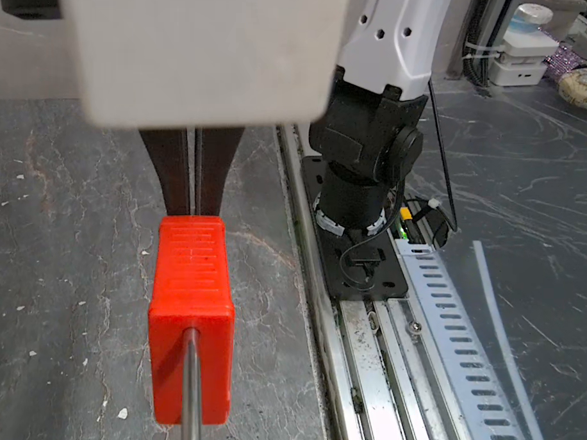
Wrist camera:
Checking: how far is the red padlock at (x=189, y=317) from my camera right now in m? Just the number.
0.093
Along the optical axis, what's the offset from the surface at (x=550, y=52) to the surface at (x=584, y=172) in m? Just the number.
-0.123
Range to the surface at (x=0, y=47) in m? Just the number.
0.602
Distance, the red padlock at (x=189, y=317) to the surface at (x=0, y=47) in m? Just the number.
0.723
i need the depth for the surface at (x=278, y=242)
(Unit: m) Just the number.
0.454
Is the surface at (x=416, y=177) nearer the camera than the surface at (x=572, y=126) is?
yes
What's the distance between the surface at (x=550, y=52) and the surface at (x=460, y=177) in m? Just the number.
0.279
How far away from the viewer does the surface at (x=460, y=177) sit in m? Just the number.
0.565
